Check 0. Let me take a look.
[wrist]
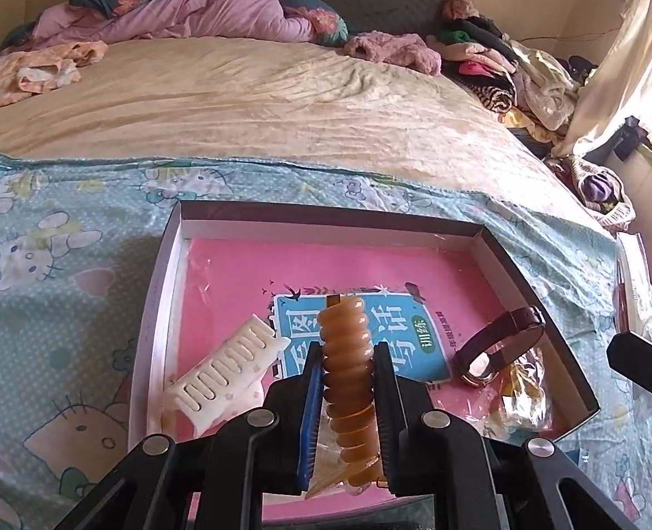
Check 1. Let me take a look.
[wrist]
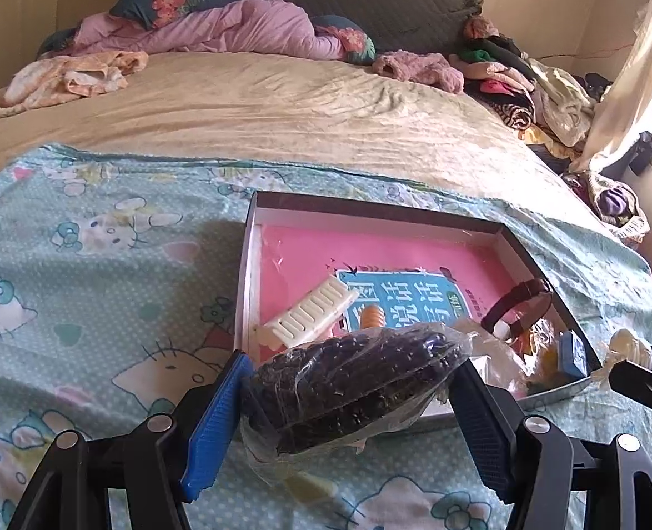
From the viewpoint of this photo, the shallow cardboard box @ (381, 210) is 35.6 centimetres away.
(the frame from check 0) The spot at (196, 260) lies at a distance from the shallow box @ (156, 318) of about 7.9 centimetres.
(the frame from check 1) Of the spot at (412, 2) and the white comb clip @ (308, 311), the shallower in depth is the white comb clip @ (308, 311).
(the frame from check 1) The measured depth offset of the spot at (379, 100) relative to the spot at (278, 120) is 30.0 centimetres.
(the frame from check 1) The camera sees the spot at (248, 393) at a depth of 10.1 centimetres.
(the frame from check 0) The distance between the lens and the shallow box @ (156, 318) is 19.0 centimetres.
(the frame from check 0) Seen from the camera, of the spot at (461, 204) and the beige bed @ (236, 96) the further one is the beige bed @ (236, 96).
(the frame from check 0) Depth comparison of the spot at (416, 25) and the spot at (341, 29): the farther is the spot at (416, 25).
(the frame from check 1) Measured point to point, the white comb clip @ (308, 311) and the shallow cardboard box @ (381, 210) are 17.7 centimetres apart.
